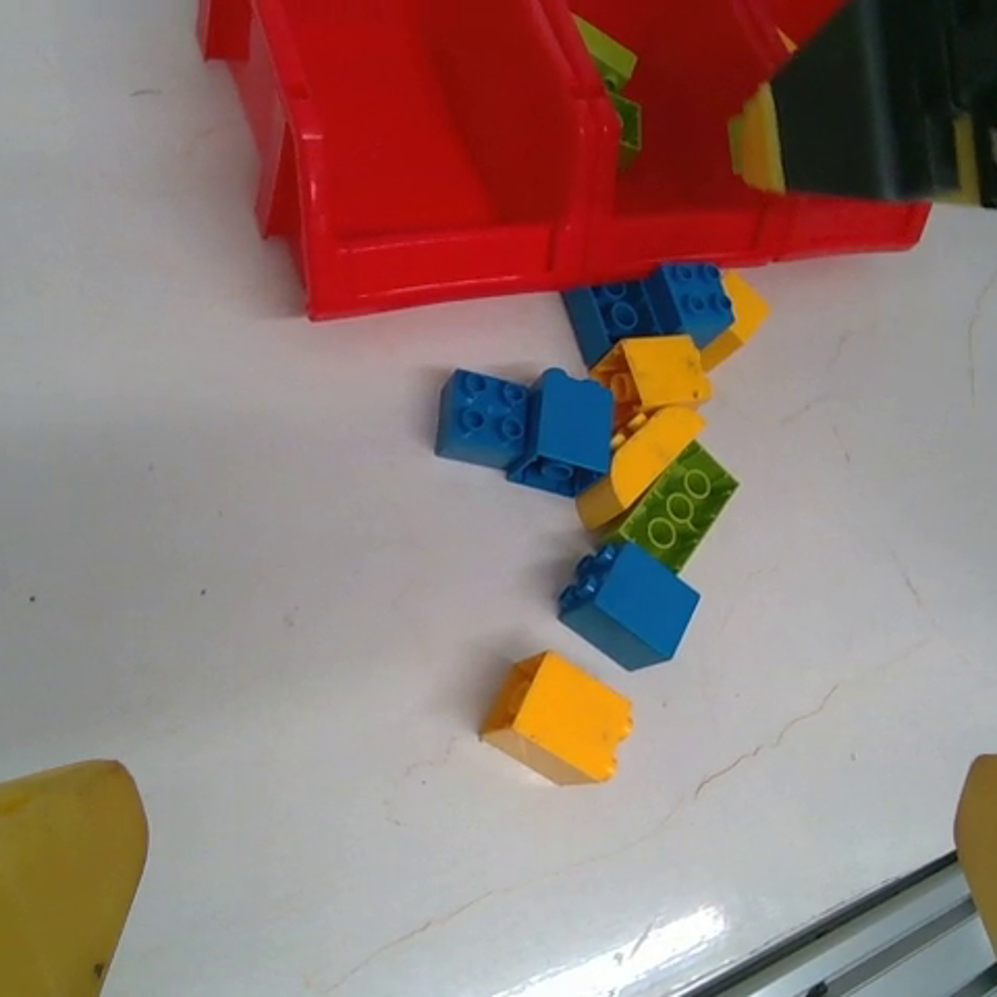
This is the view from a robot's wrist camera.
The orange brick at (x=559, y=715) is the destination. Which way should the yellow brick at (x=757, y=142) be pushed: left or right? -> left
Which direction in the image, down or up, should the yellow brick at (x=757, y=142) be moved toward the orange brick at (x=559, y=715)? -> down
